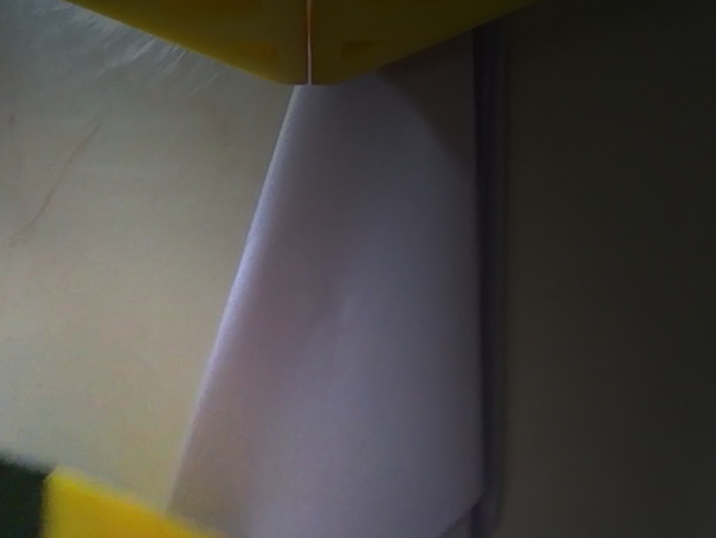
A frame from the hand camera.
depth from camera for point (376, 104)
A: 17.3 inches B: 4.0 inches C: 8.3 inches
B: 4.0 inches

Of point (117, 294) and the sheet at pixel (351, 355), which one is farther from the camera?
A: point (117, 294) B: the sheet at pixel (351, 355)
A: point (117, 294)

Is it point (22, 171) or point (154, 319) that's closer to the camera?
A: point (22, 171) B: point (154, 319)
B: point (154, 319)

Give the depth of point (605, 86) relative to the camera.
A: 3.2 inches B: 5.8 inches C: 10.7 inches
A: 3.2 inches

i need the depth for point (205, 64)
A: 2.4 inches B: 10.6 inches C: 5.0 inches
C: 5.0 inches

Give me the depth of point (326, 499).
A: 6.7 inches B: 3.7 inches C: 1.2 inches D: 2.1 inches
B: 3.7 inches

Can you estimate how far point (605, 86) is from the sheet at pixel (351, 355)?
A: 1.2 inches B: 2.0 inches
B: 2.0 inches

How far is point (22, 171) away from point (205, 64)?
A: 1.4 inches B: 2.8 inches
B: 2.8 inches

